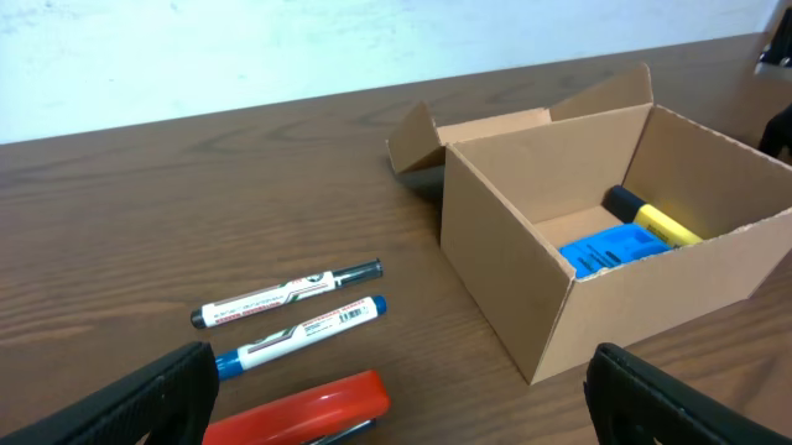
### If a person described the blue-capped marker at (359, 313) as being to the left of the yellow highlighter at (628, 208) here, did they make an error?
no

### Moving leftward in the image from the blue-capped marker at (359, 313), is the gripper heading toward or away from the yellow highlighter at (628, 208)?
away from

